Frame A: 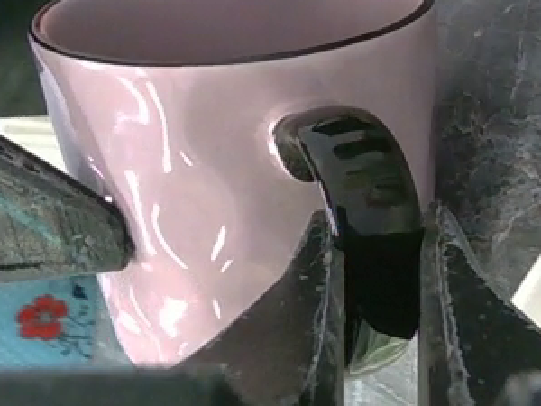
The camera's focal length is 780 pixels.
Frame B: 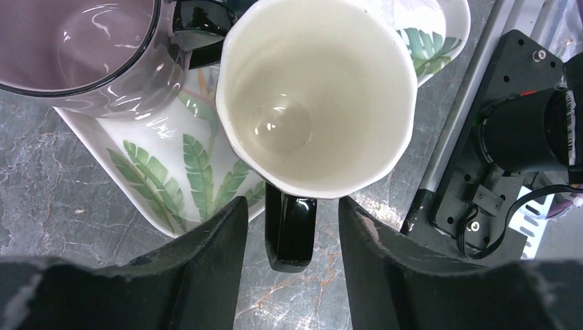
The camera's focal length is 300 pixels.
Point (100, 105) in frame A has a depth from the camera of 15 centimeters.
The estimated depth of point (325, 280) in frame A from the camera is 11 centimeters.
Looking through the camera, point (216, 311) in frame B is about 9 centimeters away.
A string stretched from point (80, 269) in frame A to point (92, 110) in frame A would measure 3 centimeters.
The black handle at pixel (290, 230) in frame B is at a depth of 13 centimeters.
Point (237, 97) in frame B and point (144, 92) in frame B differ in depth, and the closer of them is point (237, 97) in frame B.
